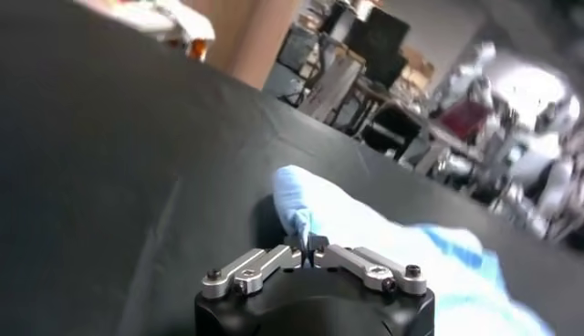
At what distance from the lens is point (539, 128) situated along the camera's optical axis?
169.0 cm

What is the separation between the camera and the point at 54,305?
137 mm

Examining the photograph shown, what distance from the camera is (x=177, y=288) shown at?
172mm

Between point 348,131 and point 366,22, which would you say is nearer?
point 366,22

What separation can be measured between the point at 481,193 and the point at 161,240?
2.089 m

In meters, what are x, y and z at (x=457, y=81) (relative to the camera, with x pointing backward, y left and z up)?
(-2.661, -1.479, 0.777)

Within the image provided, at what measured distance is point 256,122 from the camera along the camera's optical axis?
436mm

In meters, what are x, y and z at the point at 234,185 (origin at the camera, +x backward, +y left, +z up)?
(-0.281, 0.055, -0.016)

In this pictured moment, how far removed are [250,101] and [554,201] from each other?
185.9 cm

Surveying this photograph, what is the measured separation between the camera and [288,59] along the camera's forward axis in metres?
5.560

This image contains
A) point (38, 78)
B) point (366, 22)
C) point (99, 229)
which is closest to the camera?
point (99, 229)

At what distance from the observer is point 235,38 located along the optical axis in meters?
1.763

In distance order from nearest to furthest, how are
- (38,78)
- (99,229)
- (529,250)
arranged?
(99,229) → (38,78) → (529,250)

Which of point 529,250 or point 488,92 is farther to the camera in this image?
point 488,92

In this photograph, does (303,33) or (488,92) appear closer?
(488,92)

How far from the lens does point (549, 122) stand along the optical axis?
5.386ft

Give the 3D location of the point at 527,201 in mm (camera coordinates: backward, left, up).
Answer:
(-1710, -1359, -188)

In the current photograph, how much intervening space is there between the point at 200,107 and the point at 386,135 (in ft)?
12.348

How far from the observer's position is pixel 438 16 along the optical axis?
6.017 meters

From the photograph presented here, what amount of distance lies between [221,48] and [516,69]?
22.044 ft

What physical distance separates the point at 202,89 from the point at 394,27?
192.9 cm

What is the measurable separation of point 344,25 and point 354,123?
110.4 cm

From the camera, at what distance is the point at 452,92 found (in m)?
2.698
